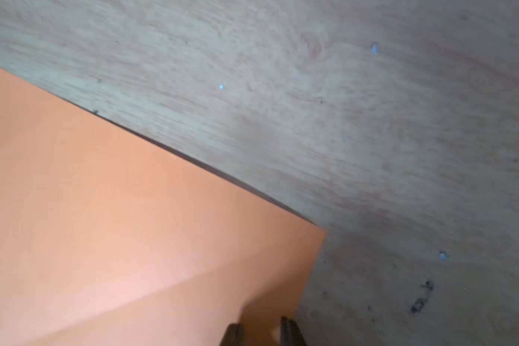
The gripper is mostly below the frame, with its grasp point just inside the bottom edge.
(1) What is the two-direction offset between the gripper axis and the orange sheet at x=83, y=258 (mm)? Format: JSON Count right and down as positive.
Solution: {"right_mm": -72, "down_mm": -20}
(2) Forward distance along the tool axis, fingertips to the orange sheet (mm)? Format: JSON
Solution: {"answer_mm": 18}
